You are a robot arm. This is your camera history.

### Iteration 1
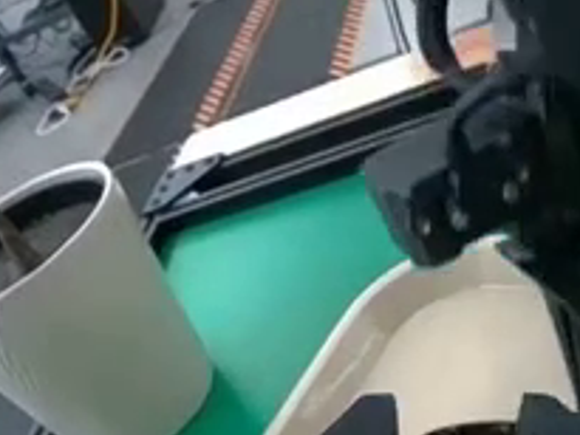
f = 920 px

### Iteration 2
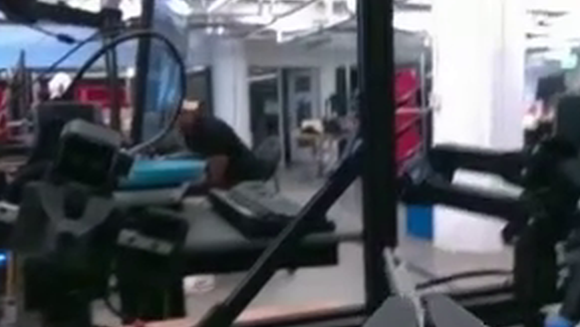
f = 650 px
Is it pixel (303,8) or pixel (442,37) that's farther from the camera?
Pixel (303,8)

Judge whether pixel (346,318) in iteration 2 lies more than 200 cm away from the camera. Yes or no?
No

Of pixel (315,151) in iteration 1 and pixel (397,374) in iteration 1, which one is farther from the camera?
Pixel (315,151) in iteration 1

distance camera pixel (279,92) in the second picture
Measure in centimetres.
Roughly 458.4 cm

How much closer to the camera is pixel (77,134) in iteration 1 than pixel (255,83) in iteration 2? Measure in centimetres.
82.7 cm

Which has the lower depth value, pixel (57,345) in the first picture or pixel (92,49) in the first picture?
Pixel (57,345) in the first picture

